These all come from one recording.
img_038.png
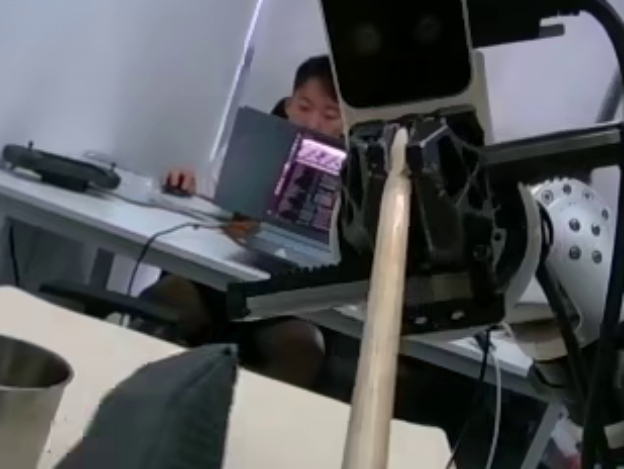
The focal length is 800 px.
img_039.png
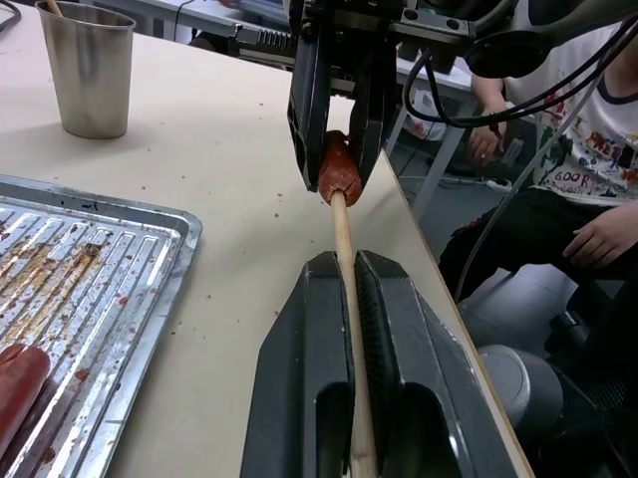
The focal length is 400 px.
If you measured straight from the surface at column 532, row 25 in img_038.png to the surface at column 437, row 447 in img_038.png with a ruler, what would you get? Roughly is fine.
522 millimetres
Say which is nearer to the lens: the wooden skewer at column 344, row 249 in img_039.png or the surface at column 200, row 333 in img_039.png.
The wooden skewer at column 344, row 249 in img_039.png
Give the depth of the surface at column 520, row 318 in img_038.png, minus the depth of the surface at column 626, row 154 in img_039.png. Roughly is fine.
-727 millimetres
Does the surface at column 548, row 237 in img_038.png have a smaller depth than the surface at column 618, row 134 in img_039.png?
Yes
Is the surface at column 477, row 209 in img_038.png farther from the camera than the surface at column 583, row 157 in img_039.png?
No
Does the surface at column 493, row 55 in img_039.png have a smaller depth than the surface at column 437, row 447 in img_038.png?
Yes
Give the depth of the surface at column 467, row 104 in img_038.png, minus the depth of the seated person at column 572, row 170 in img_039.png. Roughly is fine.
-930 millimetres
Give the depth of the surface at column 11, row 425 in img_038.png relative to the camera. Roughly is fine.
338 millimetres
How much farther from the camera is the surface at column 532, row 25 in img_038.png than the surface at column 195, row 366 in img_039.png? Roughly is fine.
87 millimetres
